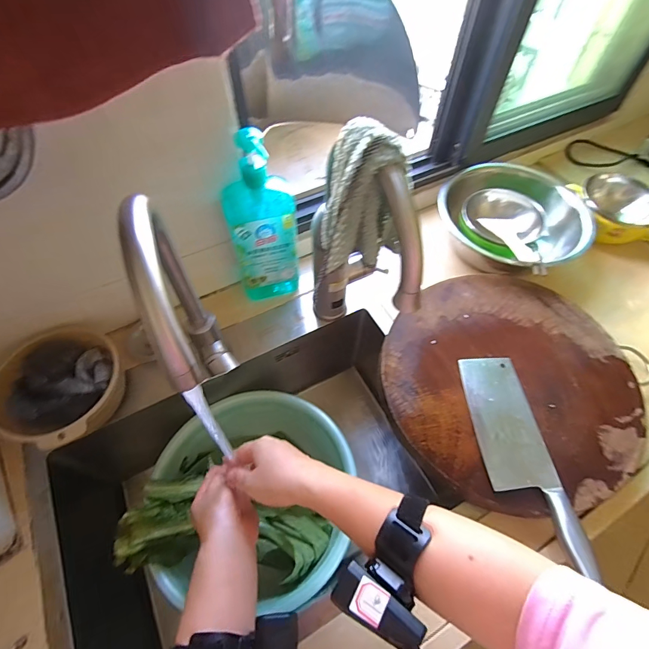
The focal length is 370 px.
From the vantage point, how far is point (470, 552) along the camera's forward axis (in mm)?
273

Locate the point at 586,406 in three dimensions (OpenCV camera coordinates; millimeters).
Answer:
(366, 115, 521)

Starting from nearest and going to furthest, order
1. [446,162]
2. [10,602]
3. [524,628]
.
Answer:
[524,628], [10,602], [446,162]

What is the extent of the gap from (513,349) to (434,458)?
0.710 ft

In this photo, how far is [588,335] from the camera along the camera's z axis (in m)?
0.581

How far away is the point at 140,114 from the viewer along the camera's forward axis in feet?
2.636

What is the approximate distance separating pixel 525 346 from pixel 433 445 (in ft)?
0.730

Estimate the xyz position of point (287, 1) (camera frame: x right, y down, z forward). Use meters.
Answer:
(-0.065, -0.560, 0.646)

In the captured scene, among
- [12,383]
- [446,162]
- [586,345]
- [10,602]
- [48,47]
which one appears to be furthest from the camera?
[446,162]

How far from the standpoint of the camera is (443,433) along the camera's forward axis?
50.3 cm

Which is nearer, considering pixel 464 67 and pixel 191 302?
pixel 191 302

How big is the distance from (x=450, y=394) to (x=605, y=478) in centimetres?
20.8

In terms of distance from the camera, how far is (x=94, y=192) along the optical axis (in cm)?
80.5

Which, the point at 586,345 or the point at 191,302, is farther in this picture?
the point at 586,345

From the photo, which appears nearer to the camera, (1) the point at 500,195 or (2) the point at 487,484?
(2) the point at 487,484

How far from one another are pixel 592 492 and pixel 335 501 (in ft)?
1.165

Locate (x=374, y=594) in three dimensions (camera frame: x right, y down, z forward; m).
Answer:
(0.039, 0.207, 0.285)

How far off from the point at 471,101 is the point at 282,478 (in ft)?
2.310

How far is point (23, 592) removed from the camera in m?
0.439

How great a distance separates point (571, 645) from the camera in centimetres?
22.0

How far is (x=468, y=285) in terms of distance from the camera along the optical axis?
63.2 cm

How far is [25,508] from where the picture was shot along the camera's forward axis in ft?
1.592

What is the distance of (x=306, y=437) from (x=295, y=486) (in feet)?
1.118
